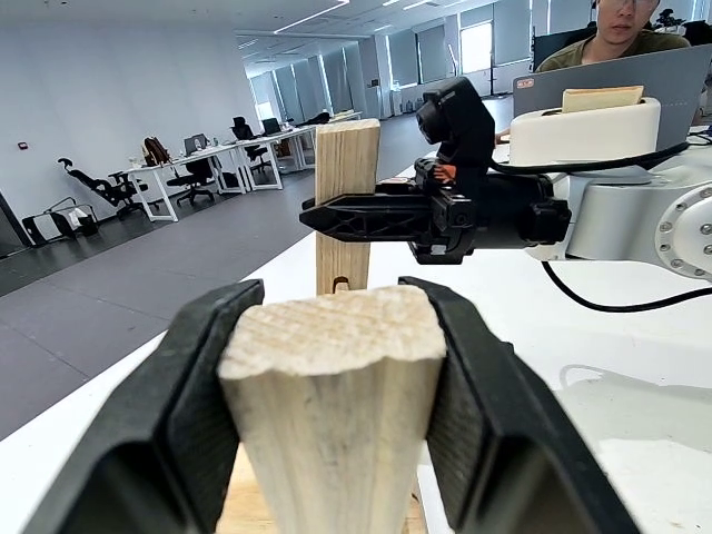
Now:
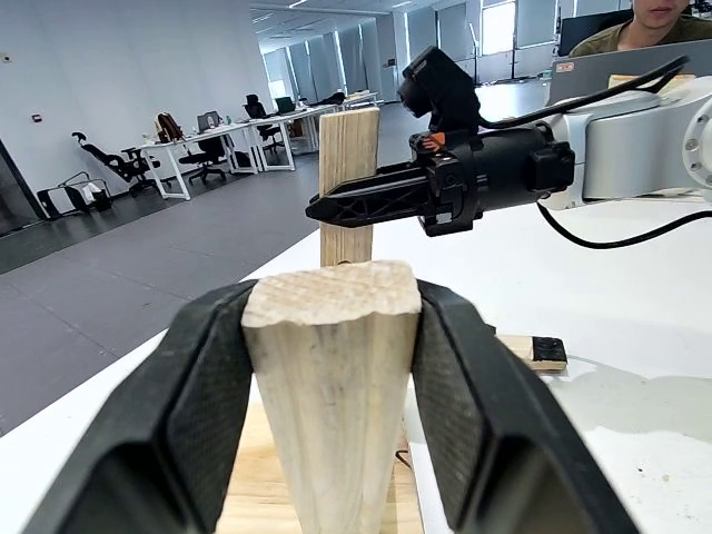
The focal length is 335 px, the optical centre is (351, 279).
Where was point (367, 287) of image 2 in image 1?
moved
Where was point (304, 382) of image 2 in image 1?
moved
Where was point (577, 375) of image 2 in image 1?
hidden
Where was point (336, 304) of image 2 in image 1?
moved
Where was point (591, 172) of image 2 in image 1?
moved
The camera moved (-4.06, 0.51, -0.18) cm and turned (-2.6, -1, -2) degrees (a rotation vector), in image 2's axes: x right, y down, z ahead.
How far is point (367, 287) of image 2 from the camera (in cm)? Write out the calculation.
In image 1: it moved, so can't triangulate
Estimated depth ≈ 8.5 cm
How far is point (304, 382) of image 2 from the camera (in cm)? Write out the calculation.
In image 1: it moved, so can't triangulate
Estimated depth ≈ 8.4 cm
